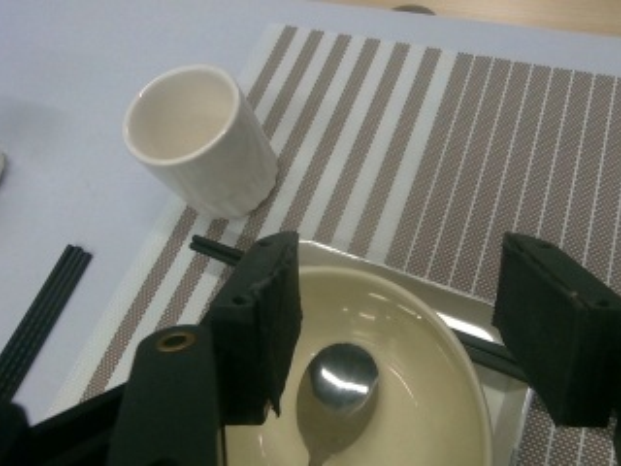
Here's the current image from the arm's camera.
<question>Would the white cup seen at x=193, y=133 make it through a 1 in-wide passage?</question>
<answer>No</answer>
<question>Sanity check: how long is the white cup seen at x=193, y=133 really, in inches?</question>
<answer>Roughly 3.4 in</answer>
<question>Checking: how far is the striped placemat seen at x=447, y=148 from the bowl seen at x=427, y=430, in inches?</question>
<answer>Roughly 6.3 in</answer>
<question>the white cup seen at x=193, y=133 vs the bowl, which is further away</question>
<answer>The white cup</answer>
